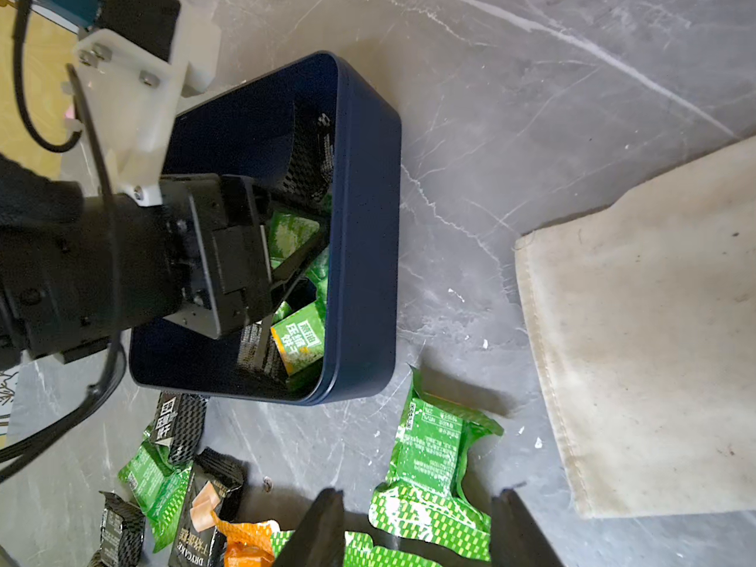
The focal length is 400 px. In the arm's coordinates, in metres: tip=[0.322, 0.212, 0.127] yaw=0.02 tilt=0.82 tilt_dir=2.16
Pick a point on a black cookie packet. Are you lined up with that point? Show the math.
Black cookie packet: pixel (216, 484)
Where the gripper would land if lowered straight down: (530, 438)
Gap right in the image ≈ -0.224 m
Gap up in the image ≈ -0.047 m
Image right, in the arm's axes = (cos(yaw), sin(yaw)) = (cos(0.02), sin(0.02)) = (1.000, 0.020)
Image up, in the arm's axes = (-sin(yaw), cos(yaw)) = (-0.020, 1.000)
Move = gap right × image right + gap up × image up = -0.224 × (1.000, 0.020) + (-0.047) × (-0.020, 1.000) = (-0.223, -0.051) m
New position = tip + move = (0.322, 0.212) + (-0.223, -0.051) = (0.099, 0.161) m
Length of the move = √((-0.223)² + (-0.051)²) = 0.229 m
Lined up (within 0.02 m)? 0.229 ≥ 0.02, so no
